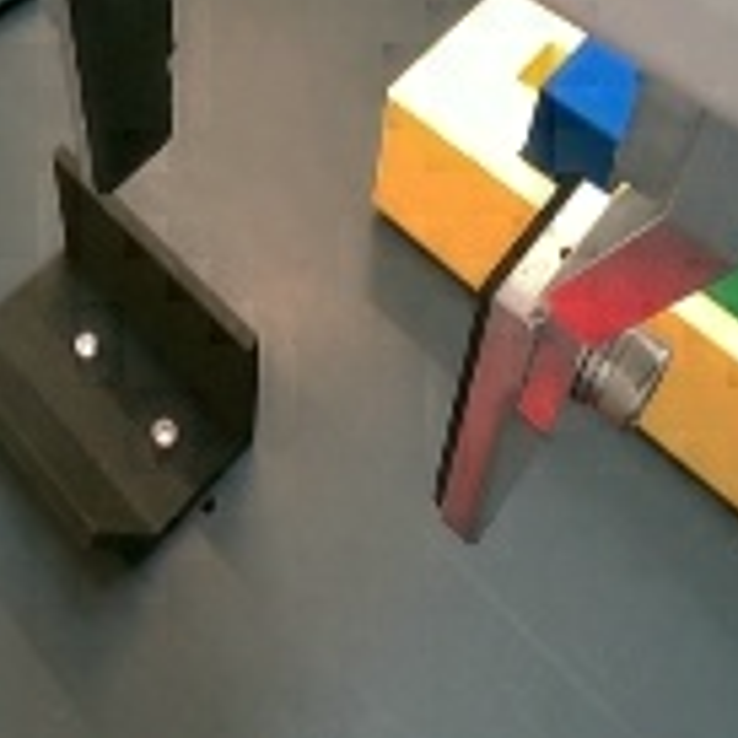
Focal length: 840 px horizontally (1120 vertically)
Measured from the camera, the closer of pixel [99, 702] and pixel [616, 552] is pixel [99, 702].
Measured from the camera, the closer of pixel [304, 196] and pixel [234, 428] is pixel [234, 428].
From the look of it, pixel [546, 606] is 33.6 centimeters from the camera.
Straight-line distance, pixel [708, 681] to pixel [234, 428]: 19.6 centimeters.
